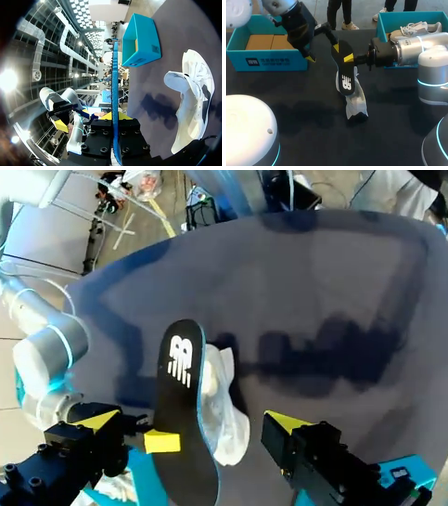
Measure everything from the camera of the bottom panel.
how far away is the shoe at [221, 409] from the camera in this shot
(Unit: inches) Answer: Close to 13.9 inches.
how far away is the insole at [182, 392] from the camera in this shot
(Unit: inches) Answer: Close to 8.1 inches.
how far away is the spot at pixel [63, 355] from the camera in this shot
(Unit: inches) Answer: Close to 10.9 inches.
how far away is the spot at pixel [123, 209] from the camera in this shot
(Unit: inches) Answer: Close to 68.8 inches.
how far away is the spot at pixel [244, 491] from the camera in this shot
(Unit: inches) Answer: Close to 16.2 inches.
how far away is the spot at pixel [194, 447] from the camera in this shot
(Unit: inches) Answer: Close to 7.5 inches.
